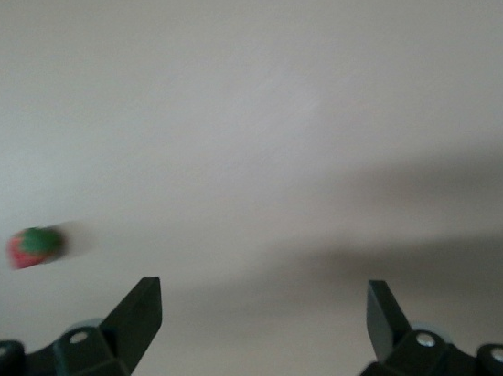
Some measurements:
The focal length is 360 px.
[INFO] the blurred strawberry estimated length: 5.1 centimetres.
